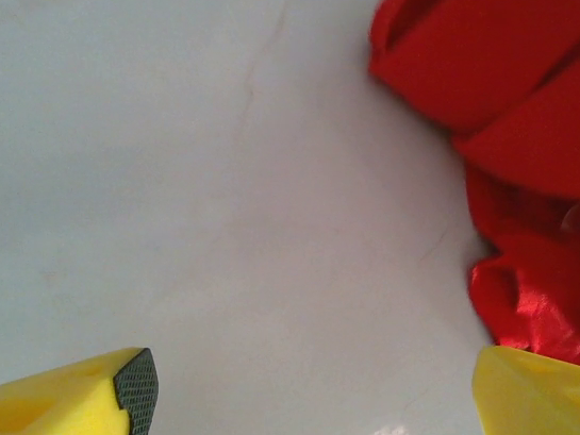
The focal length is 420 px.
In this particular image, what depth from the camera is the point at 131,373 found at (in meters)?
0.086

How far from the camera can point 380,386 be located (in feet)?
0.757

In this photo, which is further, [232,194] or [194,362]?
[232,194]

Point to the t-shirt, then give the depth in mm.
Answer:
[541, 129], 221 mm

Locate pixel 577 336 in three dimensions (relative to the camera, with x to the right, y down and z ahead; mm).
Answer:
(202, 84, 285)

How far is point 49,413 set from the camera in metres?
0.068

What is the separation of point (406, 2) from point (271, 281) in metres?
0.176

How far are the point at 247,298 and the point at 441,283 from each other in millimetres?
128

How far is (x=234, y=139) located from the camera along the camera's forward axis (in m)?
0.237

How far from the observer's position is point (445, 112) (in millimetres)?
262

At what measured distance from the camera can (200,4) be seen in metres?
0.250

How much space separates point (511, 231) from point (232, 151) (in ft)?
0.653

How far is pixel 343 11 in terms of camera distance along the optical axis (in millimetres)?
294

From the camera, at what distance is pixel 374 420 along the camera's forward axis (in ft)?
0.737

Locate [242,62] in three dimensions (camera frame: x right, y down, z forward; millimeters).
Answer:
(-29, -93, 251)

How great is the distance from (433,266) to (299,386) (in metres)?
0.115

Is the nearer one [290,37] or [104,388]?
[104,388]

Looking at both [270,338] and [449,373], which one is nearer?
[270,338]
